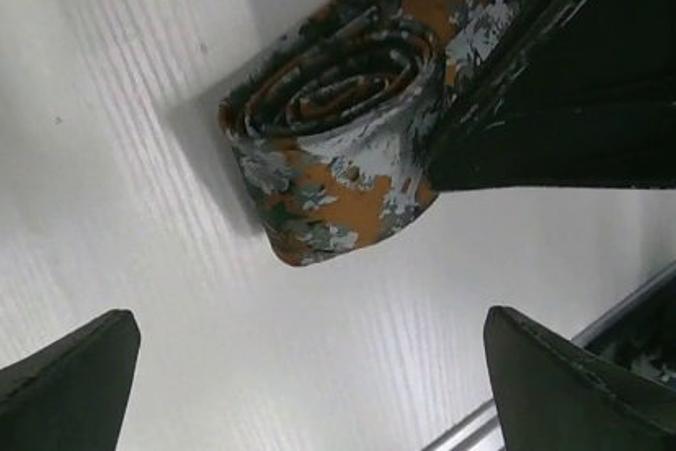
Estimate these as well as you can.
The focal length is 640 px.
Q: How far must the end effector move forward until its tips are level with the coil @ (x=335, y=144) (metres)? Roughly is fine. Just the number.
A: 0.07
